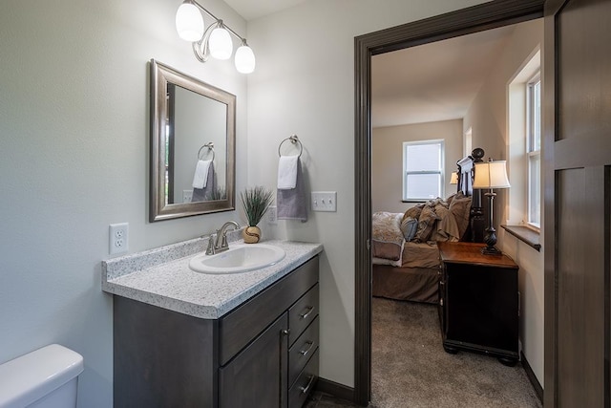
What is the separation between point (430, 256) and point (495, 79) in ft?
6.13

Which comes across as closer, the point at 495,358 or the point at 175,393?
the point at 175,393

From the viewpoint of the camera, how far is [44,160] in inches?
36.3

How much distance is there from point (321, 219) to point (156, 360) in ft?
3.43

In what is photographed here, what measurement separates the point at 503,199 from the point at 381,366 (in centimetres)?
175

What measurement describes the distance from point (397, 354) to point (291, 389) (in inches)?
42.8

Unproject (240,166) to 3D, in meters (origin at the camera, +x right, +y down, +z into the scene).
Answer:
(-0.44, -0.25, 1.85)

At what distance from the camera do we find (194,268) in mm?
1161

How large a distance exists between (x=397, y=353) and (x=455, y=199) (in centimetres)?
209

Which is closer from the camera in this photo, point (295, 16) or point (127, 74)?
point (127, 74)

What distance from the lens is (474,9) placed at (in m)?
1.28

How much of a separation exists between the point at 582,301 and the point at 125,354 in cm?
157

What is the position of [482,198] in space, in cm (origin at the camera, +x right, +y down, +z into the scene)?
(181, -6, 280)

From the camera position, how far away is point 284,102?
1.76m

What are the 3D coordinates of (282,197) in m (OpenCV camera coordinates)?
(-0.14, -0.04, 1.69)

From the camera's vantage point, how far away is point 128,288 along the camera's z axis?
99 cm

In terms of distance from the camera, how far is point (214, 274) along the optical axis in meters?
1.12

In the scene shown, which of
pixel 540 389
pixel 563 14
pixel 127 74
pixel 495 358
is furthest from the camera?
pixel 495 358

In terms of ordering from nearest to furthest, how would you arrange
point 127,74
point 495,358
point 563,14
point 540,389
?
point 563,14
point 127,74
point 540,389
point 495,358

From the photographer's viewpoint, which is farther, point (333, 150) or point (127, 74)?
point (333, 150)

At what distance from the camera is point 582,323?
812 millimetres

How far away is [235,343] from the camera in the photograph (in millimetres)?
923

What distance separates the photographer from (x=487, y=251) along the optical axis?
215cm
